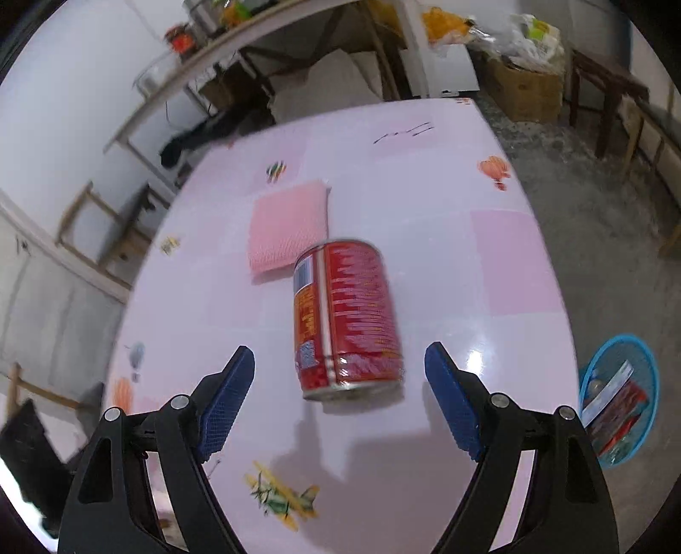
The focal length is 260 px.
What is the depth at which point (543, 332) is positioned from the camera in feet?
0.471

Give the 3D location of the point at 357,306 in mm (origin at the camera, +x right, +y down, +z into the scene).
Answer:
(11, 13, 143)

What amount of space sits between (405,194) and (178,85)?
784mm

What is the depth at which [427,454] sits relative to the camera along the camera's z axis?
0.137 meters

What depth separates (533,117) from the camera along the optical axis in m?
0.799

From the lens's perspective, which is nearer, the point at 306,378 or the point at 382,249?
the point at 306,378

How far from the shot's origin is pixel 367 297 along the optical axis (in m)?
0.147

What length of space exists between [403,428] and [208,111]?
1.717 m

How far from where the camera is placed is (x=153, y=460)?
7.94 inches

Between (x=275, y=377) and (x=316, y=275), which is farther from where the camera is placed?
(x=275, y=377)

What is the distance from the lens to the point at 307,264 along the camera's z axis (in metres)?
0.162

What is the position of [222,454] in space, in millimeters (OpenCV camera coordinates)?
(-106, 158, 185)

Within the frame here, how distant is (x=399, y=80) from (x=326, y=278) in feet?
4.676

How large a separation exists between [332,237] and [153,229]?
1606 millimetres

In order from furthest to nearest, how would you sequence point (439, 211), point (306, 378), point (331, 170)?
point (331, 170), point (439, 211), point (306, 378)

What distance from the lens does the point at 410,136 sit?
0.294 m

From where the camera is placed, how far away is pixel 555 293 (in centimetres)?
15.2

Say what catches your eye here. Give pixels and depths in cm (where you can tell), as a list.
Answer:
- red labelled tin can [347,318]: 13.9 cm
- pink worktop [490,264]: 18.3 cm
- blue mesh basket [619,401]
